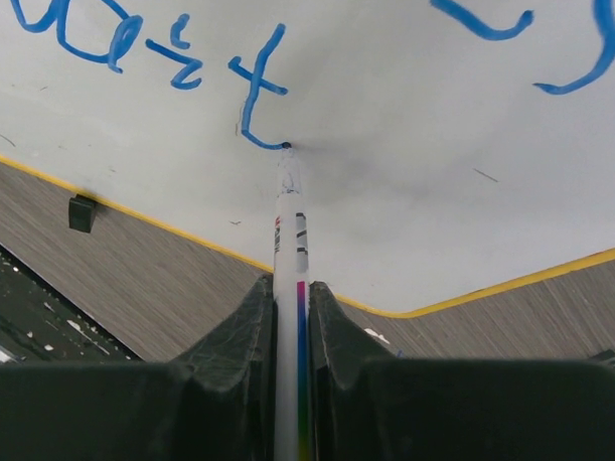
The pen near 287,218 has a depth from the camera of 13.4cm.
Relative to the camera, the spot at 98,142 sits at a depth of 20.9cm.
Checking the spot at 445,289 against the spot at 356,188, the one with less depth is the spot at 356,188.
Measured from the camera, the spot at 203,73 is 14.8cm away.
